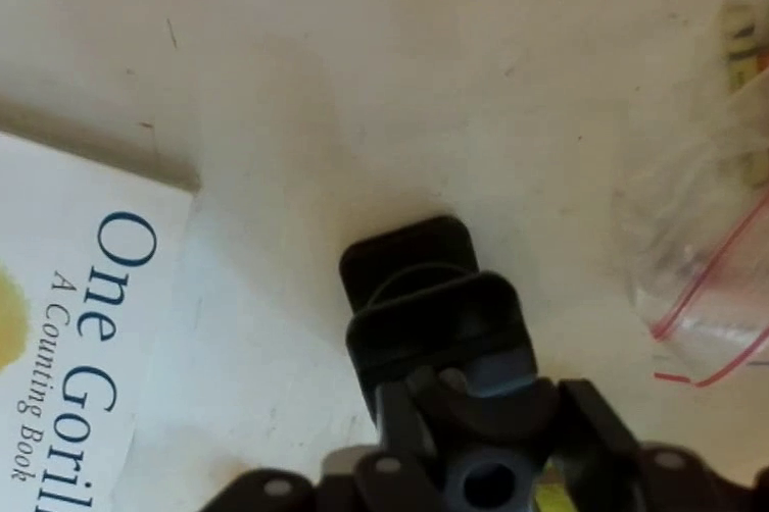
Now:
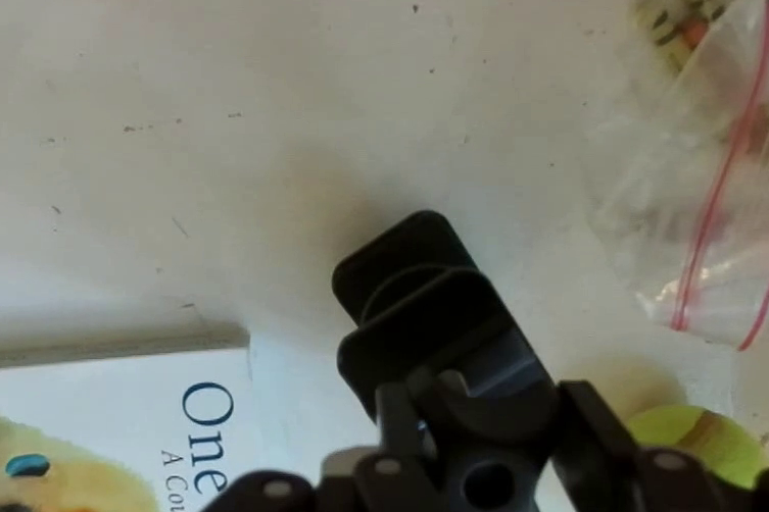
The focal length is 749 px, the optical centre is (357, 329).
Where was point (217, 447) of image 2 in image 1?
[118, 291]
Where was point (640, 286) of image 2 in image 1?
[643, 275]
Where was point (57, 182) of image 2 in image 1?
out of view
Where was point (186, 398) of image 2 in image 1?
[105, 223]
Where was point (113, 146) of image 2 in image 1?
out of view
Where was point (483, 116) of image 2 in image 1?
[536, 55]
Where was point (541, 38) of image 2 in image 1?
out of view
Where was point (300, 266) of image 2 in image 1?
[285, 134]
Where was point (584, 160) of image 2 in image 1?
[613, 147]
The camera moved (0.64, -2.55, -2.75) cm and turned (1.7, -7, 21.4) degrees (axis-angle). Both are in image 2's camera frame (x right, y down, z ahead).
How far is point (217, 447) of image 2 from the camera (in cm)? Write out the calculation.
Same point in image 1: (118, 291)
Lens distortion: small
Without the rotation = (118, 291) rotated by (-1.7, 7, -21.4) degrees = (220, 384)
Disparity in y = 384 − 447 = -63 px
Pixels from centre = 384 − 329 = 55 px
Depth = (focal length × move down − pixels from centre × move ahead) / disparity = (749 × (-2.55) − 55 × (-2.75)) / (-63) = (-1909.95 − (-151.25)) / (-63) = -1758.7 / (-63) = 27.9 cm
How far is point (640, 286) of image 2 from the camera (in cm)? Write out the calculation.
Same point in image 1: (643, 275)
Lens distortion: small
Without the rotation = (643, 275) rotated by (-1.7, 7, -21.4) degrees = (712, 171)
Disparity in y = 171 − 286 = -115 px
Pixels from centre = 171 − 329 = -158 px
Depth = (focal length × move down − pixels from centre × move ahead) / disparity = (749 × (-2.55) − (-158) × (-2.75)) / (-115) = (-1909.95 − 434.5) / (-115) = -2344.45 / (-115) = 20.4 cm
